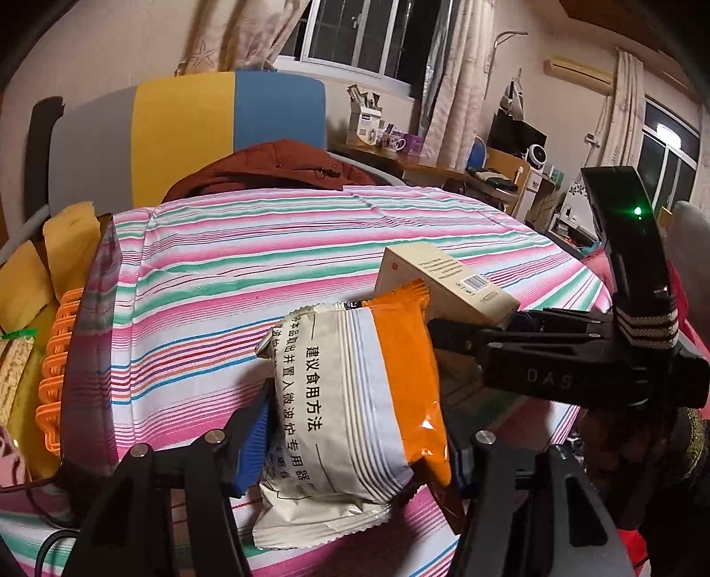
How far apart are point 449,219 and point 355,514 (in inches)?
19.95

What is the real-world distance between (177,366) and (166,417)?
35 millimetres

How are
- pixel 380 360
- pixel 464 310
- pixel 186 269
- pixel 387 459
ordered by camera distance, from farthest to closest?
pixel 186 269
pixel 464 310
pixel 380 360
pixel 387 459

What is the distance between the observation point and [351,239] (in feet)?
1.062

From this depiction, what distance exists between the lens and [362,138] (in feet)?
3.761

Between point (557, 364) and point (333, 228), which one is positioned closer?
point (557, 364)

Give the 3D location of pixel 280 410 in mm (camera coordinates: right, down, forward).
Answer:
(-24, 35, 89)

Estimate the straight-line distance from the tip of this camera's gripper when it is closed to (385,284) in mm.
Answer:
89

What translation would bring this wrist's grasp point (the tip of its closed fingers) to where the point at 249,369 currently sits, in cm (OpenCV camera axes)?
(-5.8, 0.1, 2.0)

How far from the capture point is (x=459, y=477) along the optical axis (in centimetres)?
6.3

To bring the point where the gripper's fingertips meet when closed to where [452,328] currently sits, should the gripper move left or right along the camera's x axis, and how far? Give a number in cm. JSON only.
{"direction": "right", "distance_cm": 6.0}

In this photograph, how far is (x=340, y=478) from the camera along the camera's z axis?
2.95 inches

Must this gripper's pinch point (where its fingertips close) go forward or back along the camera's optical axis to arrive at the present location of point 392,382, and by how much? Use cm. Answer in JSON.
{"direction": "back", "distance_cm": 4.1}

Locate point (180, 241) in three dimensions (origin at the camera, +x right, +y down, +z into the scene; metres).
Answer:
(-0.184, -0.075, 0.251)

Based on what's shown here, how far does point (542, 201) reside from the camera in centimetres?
198.2

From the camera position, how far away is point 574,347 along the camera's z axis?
0.261ft

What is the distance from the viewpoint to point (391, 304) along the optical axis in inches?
4.63

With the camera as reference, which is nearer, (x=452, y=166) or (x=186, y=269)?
(x=186, y=269)

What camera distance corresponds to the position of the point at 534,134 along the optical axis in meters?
1.692

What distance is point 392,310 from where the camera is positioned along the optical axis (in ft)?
0.367

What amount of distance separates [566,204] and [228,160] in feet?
9.340

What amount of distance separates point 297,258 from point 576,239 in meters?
2.750

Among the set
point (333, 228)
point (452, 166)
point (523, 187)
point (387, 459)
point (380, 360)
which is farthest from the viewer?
point (523, 187)

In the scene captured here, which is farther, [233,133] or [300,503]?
[233,133]

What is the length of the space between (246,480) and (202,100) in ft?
3.419

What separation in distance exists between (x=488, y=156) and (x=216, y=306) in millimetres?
2377

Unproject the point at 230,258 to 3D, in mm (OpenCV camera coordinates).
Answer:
(-114, -49, 242)
